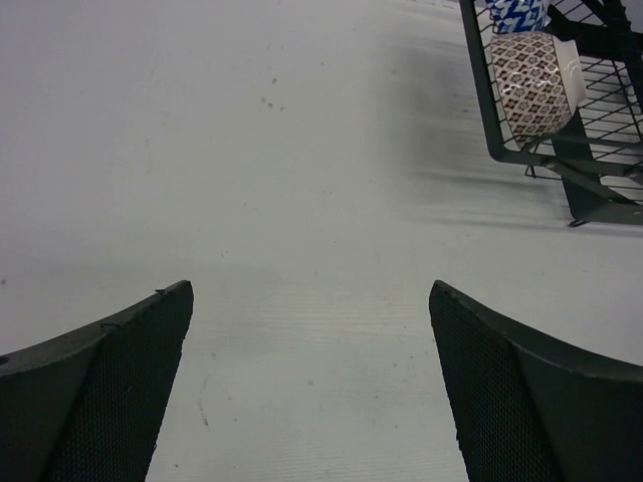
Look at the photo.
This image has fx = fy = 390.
For a two-finger grasp, how wide is the brown patterned bowl? Reply in plain English.
=> 2.9 in wide.
Tell me the distance from the viewpoint to the brown patterned bowl. Reply in plain English.
=> I'd say 13.0 in.
